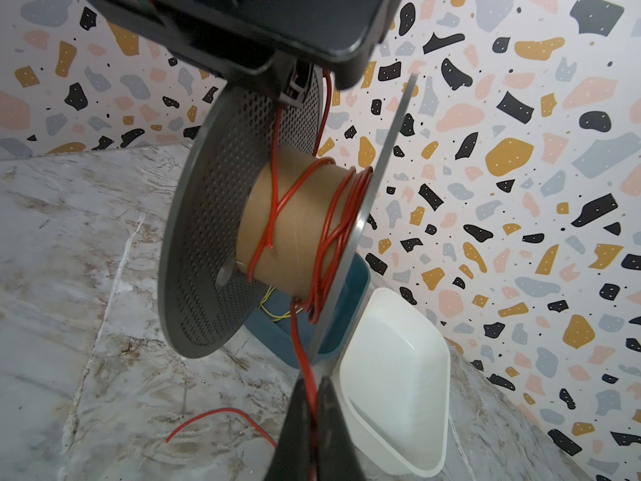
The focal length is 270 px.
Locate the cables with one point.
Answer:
(331, 208)

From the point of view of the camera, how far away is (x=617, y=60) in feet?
1.240

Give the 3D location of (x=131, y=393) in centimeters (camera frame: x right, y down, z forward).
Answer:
(-19.8, 14.9, 28.0)

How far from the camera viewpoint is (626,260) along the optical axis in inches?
17.33

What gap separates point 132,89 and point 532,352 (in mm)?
919

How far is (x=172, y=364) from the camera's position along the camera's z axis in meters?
0.315

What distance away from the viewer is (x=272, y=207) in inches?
5.80

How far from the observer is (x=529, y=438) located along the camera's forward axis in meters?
0.531

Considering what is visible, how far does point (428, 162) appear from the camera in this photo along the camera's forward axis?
1.738ft

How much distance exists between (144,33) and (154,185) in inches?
18.50

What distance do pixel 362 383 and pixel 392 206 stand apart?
0.338 meters

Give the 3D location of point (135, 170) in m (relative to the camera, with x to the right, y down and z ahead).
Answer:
(-0.333, -0.119, 0.478)

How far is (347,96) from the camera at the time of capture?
56.3 cm

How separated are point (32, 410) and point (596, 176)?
2.444 ft

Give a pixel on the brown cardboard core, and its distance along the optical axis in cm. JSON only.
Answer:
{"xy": [289, 233], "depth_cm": 15.1}

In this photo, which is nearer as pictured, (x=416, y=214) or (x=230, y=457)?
(x=230, y=457)

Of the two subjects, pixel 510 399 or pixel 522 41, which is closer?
pixel 522 41

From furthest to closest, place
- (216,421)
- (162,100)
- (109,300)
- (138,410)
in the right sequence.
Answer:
1. (162,100)
2. (109,300)
3. (216,421)
4. (138,410)

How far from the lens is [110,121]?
0.517 metres
